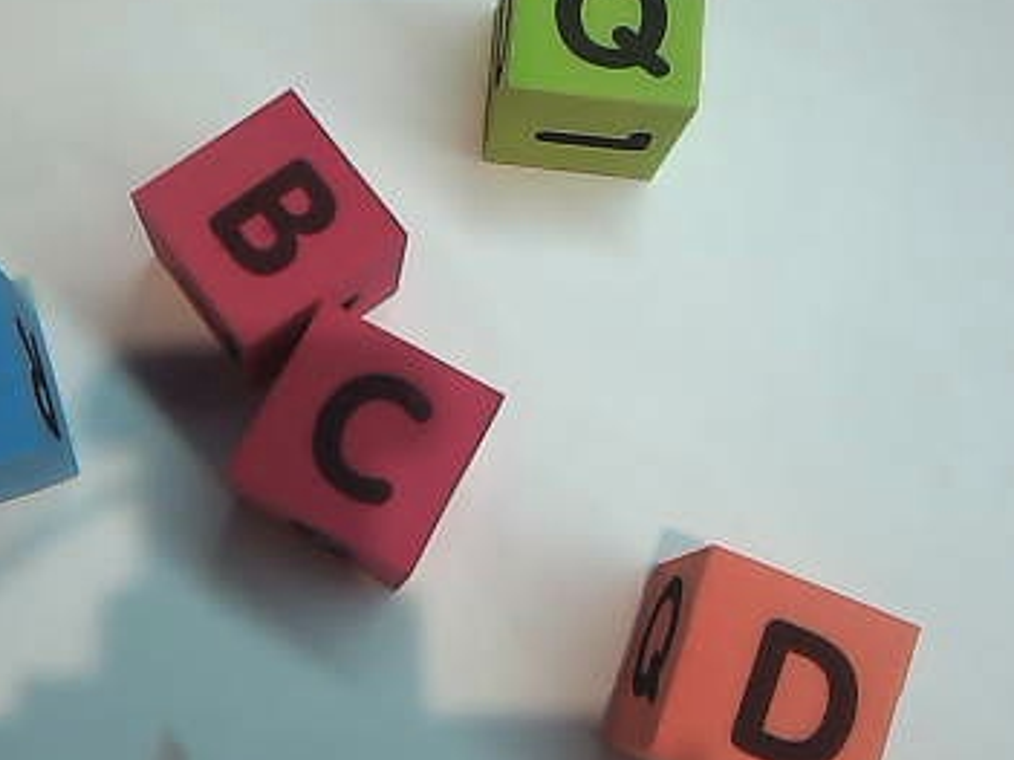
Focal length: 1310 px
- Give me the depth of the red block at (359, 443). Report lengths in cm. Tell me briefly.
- That's 31.4 cm.
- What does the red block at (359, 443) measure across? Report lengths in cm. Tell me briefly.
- Something like 5.0 cm.
